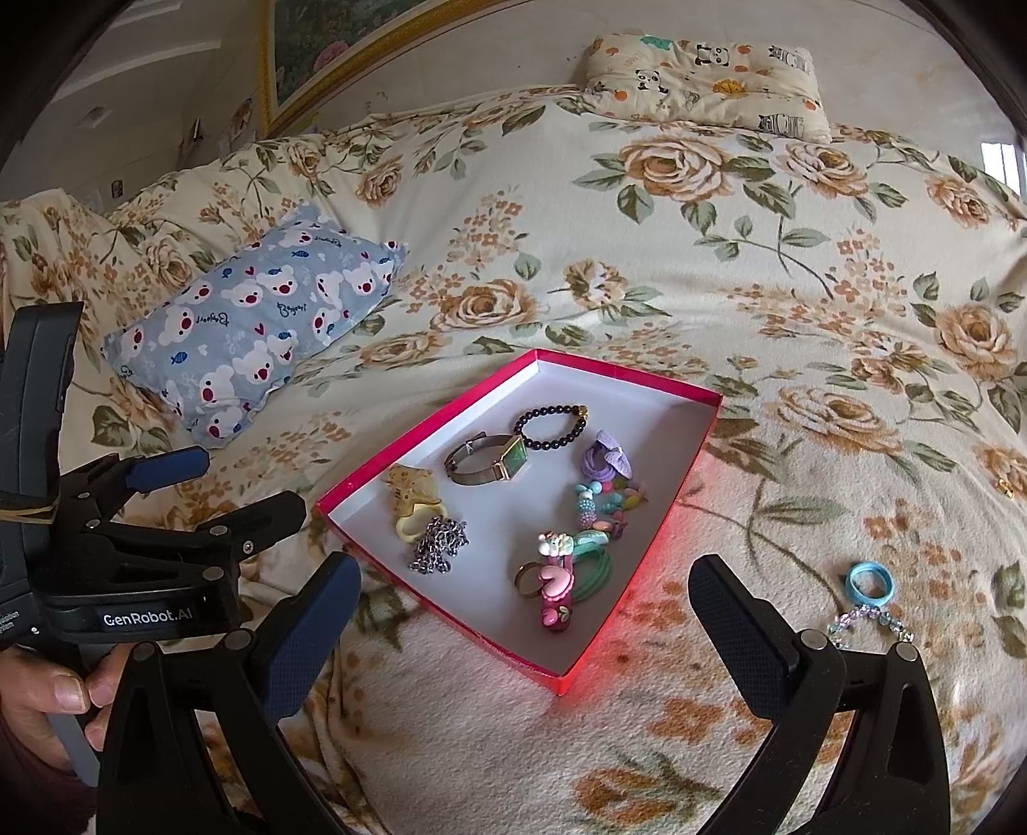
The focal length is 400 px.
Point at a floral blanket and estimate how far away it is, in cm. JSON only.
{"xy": [843, 288], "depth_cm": 40.7}
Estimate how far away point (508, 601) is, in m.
0.220
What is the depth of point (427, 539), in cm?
25.3
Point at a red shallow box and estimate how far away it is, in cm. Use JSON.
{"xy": [661, 419], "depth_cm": 35.0}
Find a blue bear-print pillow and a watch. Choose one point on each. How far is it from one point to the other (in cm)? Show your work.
Blue bear-print pillow: at (230, 340), depth ≈ 47.4 cm
Watch: at (511, 459), depth ≈ 30.5 cm
Offset across the image ≈ 47.3 cm
Depth offset = 47.4 − 30.5 = 16.9 cm
Straight-line distance = √(offset across the image² + depth offset²) = √(47.3² + 16.9²) = 50.2 cm
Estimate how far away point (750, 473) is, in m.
0.283
